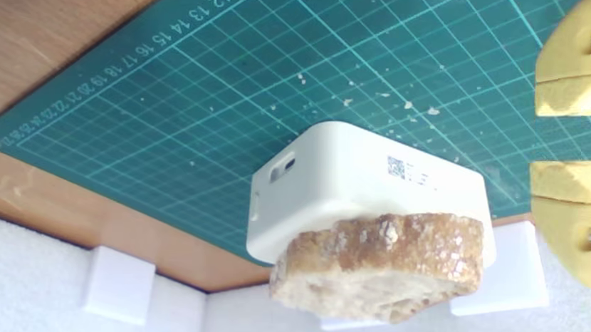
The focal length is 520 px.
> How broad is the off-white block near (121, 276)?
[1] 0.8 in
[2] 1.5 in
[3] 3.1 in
[3]
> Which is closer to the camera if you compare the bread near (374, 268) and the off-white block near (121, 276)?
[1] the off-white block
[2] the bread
[2]
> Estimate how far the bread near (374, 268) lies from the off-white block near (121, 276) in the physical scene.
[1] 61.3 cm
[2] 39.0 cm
[2]
